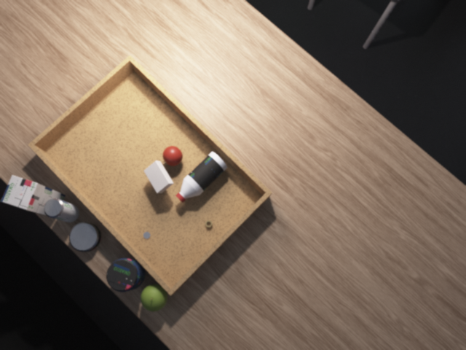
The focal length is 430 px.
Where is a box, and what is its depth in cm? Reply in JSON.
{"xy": [158, 176], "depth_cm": 124.2}
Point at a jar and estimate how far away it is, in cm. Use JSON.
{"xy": [125, 275], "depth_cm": 115.3}
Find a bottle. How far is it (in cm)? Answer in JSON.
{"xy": [202, 176], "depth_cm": 124.9}
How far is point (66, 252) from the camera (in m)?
2.14
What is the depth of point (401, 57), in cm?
237.6
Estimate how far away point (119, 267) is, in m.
1.16
